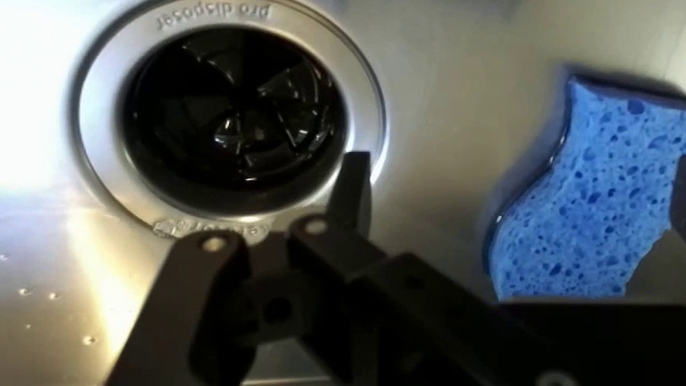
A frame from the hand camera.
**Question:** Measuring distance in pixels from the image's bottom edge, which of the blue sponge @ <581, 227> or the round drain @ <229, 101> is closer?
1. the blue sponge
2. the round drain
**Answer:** 1

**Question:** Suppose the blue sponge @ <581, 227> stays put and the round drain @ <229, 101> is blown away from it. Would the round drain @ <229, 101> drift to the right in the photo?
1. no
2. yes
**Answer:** 1

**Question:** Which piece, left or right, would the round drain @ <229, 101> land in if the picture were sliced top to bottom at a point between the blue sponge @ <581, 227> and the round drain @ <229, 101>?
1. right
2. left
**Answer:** 2

